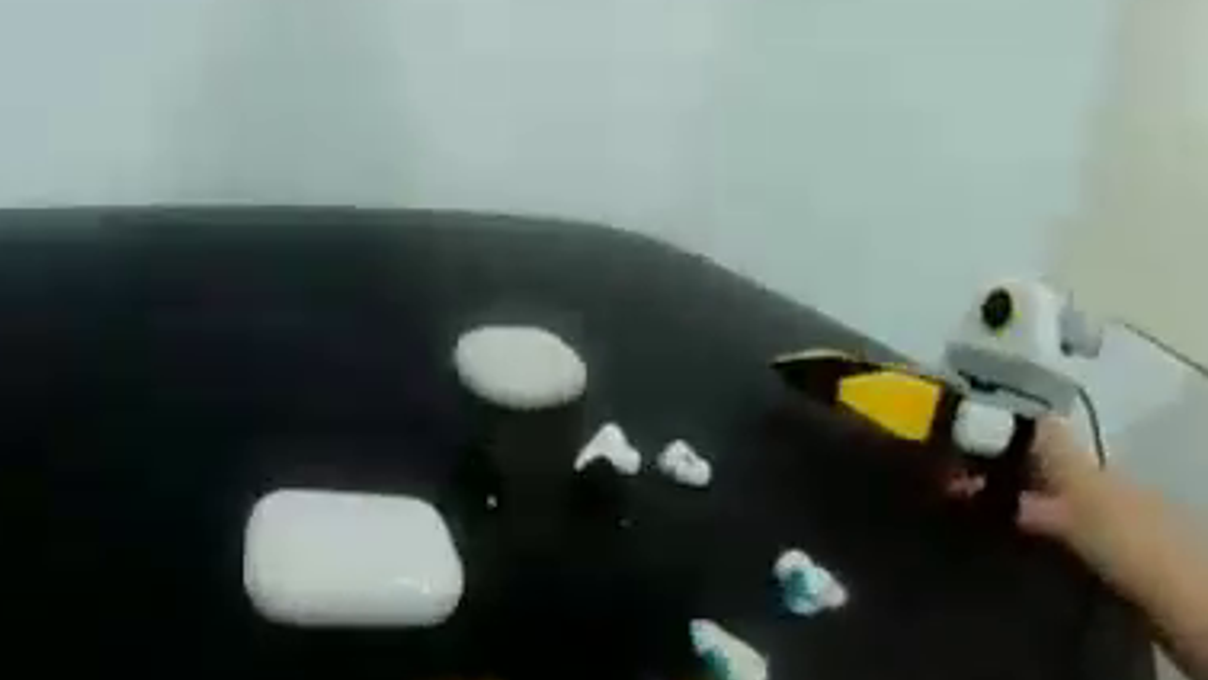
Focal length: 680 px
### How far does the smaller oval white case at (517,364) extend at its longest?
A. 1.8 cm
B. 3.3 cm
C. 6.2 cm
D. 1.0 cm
C

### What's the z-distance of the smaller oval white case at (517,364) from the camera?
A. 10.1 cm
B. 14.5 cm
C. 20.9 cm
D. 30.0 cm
D

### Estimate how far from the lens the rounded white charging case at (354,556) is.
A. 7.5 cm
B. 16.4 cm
B

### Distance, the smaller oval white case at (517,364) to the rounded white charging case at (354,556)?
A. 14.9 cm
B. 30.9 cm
A

